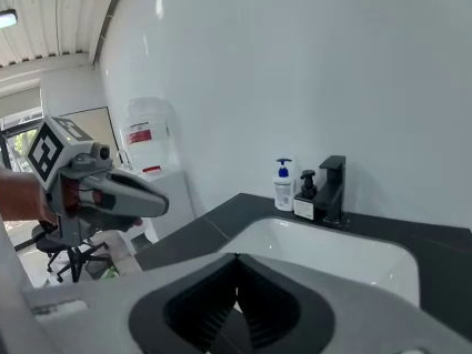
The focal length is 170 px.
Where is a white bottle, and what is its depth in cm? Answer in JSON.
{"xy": [284, 183], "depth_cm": 49.9}
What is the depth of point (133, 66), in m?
1.114
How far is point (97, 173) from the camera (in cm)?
17.7
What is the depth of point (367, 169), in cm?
38.4
